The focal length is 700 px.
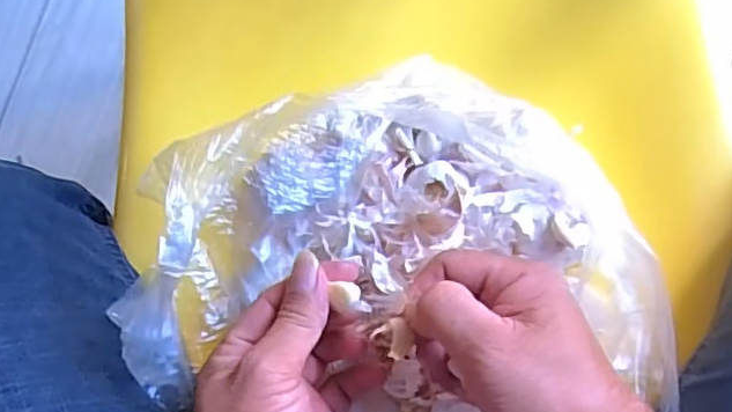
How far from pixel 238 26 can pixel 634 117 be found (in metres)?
0.244

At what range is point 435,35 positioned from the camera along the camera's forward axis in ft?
1.462

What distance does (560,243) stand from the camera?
15.71 inches

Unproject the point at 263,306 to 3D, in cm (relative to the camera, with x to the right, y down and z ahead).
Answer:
(-5.0, 4.9, 34.1)

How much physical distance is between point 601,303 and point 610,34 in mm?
161

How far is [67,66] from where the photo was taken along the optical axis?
36.22 inches

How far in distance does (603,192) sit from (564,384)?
0.501 ft

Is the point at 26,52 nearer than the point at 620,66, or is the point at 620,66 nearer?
the point at 620,66

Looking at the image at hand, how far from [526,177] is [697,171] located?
0.100m

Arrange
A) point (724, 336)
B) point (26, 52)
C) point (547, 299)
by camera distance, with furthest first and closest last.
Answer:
1. point (26, 52)
2. point (724, 336)
3. point (547, 299)

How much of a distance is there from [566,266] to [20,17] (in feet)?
2.647

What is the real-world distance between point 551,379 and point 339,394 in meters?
0.128

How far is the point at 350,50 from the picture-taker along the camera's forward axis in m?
0.445

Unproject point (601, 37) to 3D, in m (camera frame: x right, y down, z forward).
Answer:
(0.140, -0.099, 0.431)

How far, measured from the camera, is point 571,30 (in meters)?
0.436

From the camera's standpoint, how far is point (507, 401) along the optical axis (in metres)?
0.285

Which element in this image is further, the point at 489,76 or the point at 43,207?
the point at 489,76

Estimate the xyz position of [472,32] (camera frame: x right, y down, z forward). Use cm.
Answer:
(6.5, -10.5, 44.5)

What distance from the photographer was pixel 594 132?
0.434 metres

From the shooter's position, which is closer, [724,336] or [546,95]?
[724,336]

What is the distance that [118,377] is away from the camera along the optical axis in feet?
1.128

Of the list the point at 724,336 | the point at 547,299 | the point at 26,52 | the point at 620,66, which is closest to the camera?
the point at 547,299

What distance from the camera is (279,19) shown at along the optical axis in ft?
1.456
